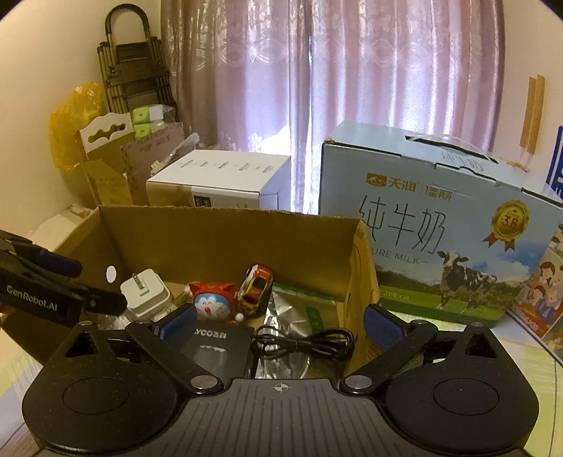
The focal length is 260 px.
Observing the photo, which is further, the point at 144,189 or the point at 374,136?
the point at 144,189

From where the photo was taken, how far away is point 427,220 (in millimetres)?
224

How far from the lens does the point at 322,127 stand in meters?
1.148

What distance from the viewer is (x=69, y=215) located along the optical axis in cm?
110.6

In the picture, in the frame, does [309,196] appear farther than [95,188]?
Yes

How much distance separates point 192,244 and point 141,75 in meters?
1.624

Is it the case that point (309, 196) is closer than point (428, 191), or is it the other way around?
point (428, 191)

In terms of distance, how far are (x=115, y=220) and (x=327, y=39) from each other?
3.708 feet

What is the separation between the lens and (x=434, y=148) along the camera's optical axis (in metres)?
0.223

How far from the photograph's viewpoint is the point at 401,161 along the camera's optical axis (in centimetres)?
20.4

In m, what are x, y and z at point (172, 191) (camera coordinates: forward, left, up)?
(0.324, 0.143, 0.069)

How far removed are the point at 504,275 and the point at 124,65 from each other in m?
1.864

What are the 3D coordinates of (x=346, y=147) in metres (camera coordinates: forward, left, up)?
(0.218, -0.058, 0.084)

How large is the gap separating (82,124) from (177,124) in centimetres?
52.1

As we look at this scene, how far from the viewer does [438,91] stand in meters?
0.808

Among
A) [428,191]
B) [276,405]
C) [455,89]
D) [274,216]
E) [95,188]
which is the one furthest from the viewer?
[95,188]

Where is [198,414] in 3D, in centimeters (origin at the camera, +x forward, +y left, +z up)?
(4.5, 1.7, -3.6)

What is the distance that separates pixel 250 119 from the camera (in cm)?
128.4

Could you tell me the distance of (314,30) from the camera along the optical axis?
0.883 meters

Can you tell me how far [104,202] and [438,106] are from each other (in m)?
1.519

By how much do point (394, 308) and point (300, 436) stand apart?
12.00 inches

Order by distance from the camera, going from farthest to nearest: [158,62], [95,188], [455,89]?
[158,62], [95,188], [455,89]

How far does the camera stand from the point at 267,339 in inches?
9.20
